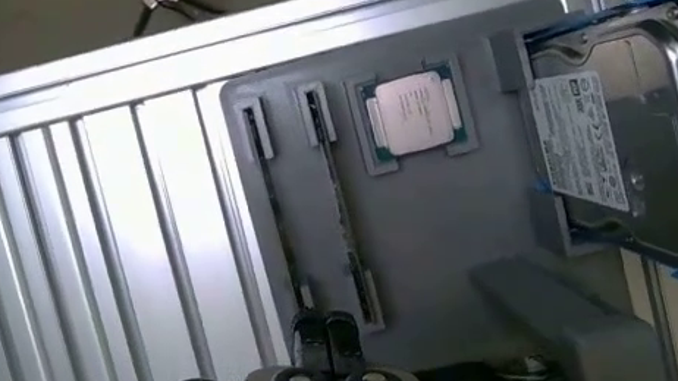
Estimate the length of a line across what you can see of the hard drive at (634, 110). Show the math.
Physical size ≈ 9.9 cm
Edges: (618, 18), (661, 260)
Size in the image = √((661 − 618)² + (260 − 18)²) = 246 px
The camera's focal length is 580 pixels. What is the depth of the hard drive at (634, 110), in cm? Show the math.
Depth = focal length × physical size / size in the image = 580 × 9.9 / 246 = 23.3 cm
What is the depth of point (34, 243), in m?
0.356
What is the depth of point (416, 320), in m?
0.342
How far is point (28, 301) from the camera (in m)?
0.358
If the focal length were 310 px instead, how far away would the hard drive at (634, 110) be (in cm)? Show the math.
Depth = focal length × physical size / size in the image = 310 × 9.9 / 246 = 12.5 cm
